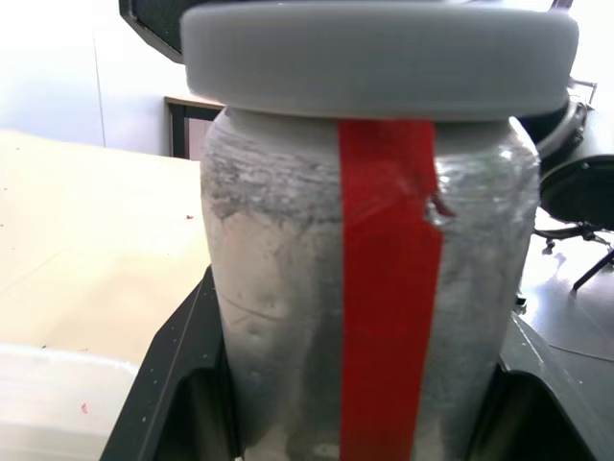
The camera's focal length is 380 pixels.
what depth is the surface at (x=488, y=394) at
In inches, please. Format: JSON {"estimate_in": 2.4}
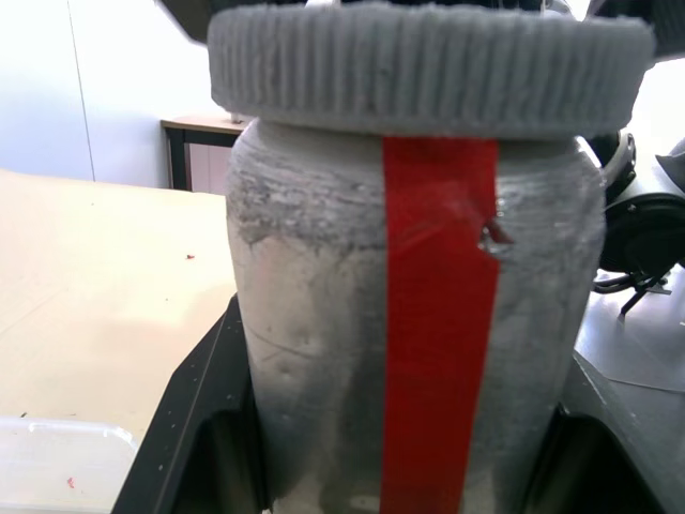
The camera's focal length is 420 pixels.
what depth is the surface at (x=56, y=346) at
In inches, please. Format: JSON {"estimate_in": 12.3}
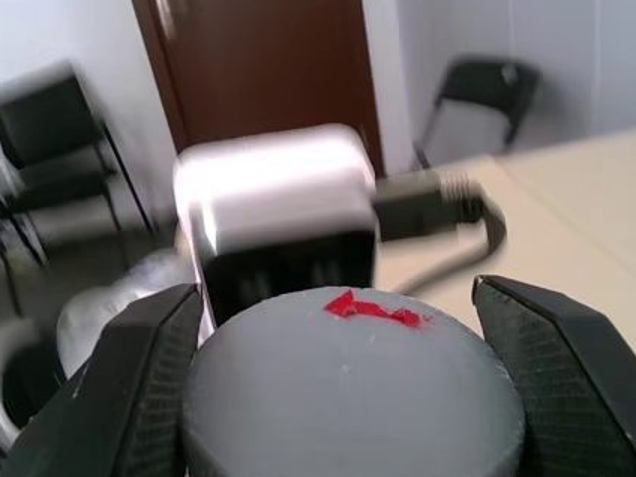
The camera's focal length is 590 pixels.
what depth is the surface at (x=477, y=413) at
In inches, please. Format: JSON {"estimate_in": 3.0}
